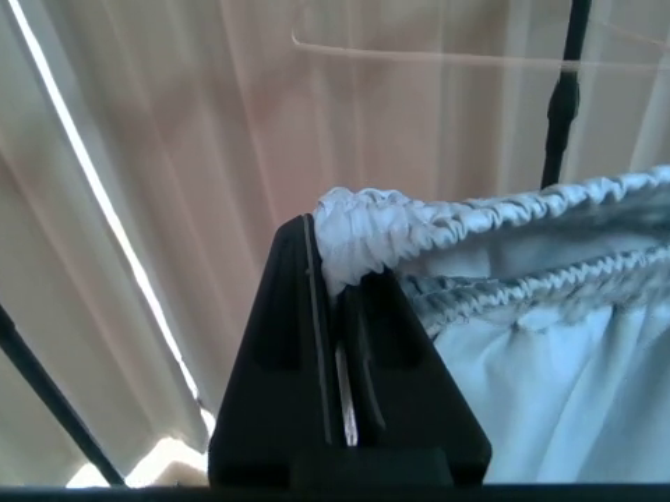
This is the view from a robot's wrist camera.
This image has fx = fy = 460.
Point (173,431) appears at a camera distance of 113.4 cm.
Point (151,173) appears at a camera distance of 75.6 cm.
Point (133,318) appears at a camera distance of 90.3 cm.
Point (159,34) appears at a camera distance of 64.5 cm.
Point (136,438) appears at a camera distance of 109.4 cm.
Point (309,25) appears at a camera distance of 71.8 cm.
